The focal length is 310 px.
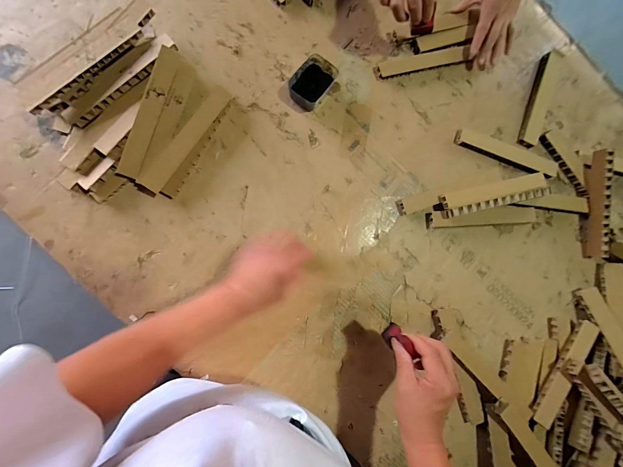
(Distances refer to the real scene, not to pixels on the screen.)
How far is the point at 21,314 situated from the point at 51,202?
0.922 meters

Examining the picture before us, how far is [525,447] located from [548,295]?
266mm

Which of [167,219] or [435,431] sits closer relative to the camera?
[435,431]

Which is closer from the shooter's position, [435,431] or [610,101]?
[435,431]

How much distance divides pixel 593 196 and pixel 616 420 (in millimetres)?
387

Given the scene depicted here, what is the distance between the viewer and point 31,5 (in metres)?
0.525

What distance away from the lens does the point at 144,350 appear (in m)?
0.317

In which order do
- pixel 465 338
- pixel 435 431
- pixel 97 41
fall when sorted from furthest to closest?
pixel 465 338
pixel 97 41
pixel 435 431

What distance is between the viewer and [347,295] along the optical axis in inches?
21.32

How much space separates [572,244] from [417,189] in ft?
1.100

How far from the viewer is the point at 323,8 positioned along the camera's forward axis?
0.574 metres

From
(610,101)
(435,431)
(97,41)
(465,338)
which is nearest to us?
(435,431)

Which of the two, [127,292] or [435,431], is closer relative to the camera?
[435,431]

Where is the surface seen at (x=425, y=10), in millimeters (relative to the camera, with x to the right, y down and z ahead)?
(173, -339, 474)

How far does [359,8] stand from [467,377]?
694 millimetres

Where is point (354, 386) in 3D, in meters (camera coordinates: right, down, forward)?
(0.073, 0.263, 0.535)

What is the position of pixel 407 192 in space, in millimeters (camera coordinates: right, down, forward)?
(174, -74, 565)

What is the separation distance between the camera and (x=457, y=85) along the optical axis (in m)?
0.598

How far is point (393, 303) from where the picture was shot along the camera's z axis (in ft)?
1.813

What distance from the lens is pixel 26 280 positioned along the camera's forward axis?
43.46 inches

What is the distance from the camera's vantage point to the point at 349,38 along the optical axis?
58.2 cm

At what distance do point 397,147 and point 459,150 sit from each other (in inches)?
4.76

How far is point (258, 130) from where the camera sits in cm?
54.9
